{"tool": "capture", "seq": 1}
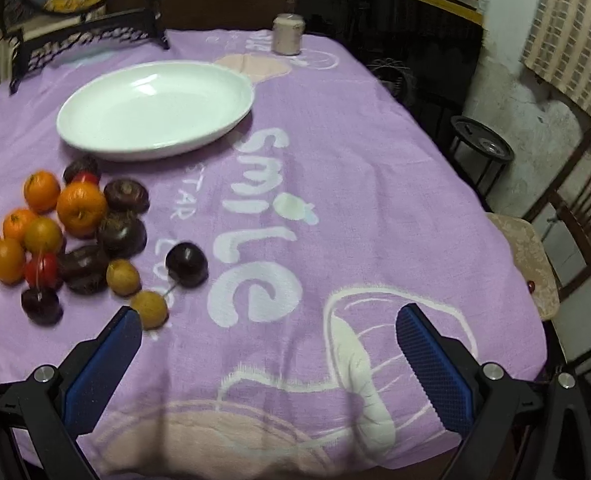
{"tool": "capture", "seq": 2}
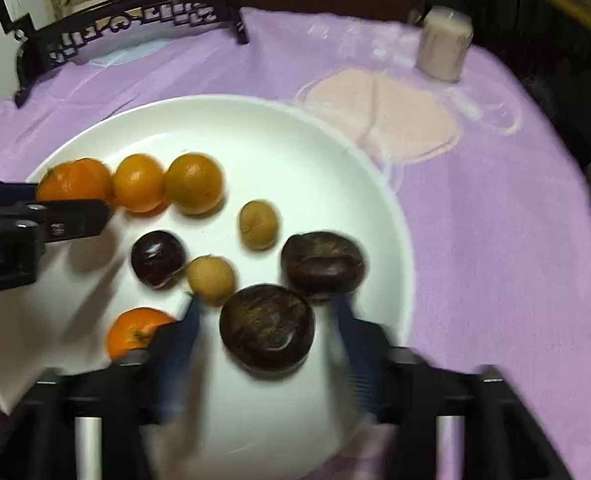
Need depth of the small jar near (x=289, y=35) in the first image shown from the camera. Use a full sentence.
Seen from the camera, the small jar near (x=289, y=35) in the first image shown lies at a depth of 536 millimetres.
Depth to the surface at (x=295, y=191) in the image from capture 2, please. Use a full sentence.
The depth at the surface at (x=295, y=191) in the image from capture 2 is 193 millimetres.
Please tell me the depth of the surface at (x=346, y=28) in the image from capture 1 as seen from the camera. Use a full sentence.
The surface at (x=346, y=28) in the image from capture 1 appears at a camera distance of 1068 millimetres.
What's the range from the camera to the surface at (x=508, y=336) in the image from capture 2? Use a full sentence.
In camera coordinates, the surface at (x=508, y=336) in the image from capture 2 has a depth of 146 millimetres.
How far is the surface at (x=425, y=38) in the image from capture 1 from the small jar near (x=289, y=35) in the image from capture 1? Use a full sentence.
Going straight from the surface at (x=425, y=38) in the image from capture 1 to the small jar near (x=289, y=35) in the image from capture 1 covers 983 millimetres.
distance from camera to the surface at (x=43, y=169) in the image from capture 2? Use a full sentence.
The surface at (x=43, y=169) in the image from capture 2 sits 164 millimetres from the camera.
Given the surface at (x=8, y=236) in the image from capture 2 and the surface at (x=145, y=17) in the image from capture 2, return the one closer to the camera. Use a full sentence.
In the comparison between the surface at (x=8, y=236) in the image from capture 2 and the surface at (x=145, y=17) in the image from capture 2, the closer to the camera is the surface at (x=8, y=236) in the image from capture 2.
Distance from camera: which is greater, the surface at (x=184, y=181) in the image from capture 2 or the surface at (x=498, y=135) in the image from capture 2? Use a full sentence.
Between the surface at (x=498, y=135) in the image from capture 2 and the surface at (x=184, y=181) in the image from capture 2, the one that lies farther from the camera is the surface at (x=498, y=135) in the image from capture 2.
